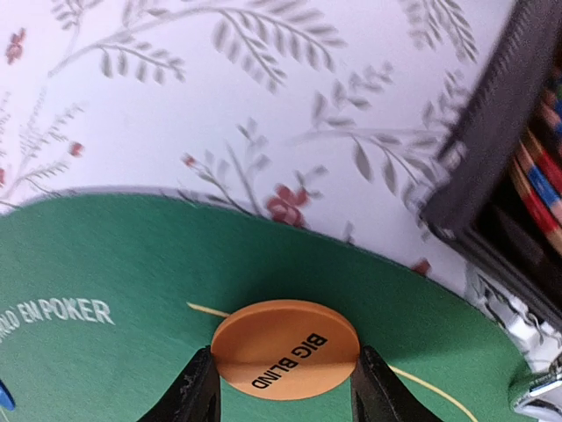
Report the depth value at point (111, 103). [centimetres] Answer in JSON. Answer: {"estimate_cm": 8}
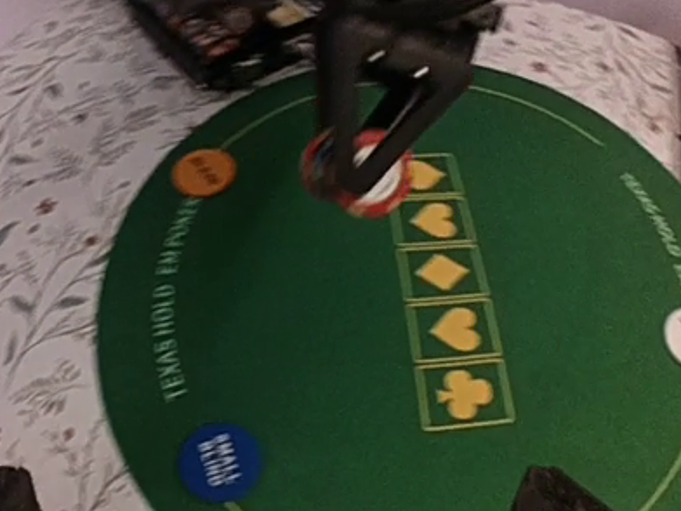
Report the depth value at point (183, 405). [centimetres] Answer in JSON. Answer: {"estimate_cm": 35}
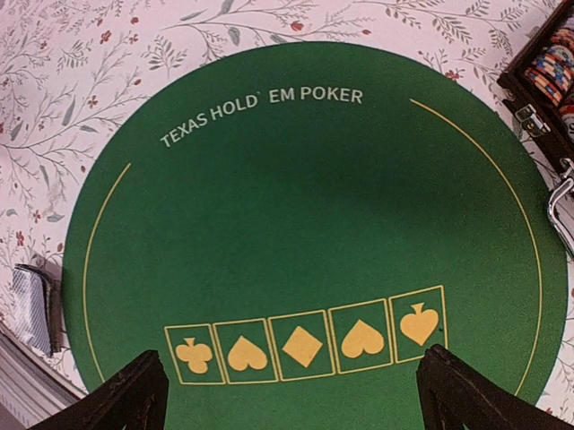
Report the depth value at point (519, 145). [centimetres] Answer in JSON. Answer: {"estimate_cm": 20}
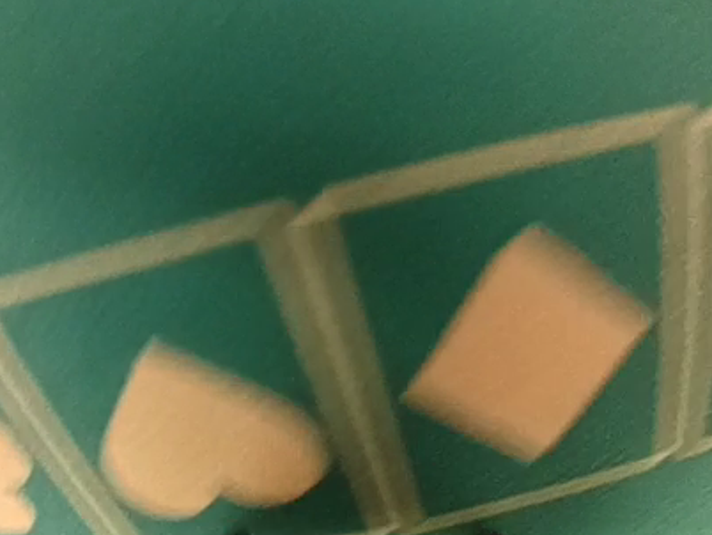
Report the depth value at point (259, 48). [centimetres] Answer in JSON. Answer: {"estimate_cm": 5}
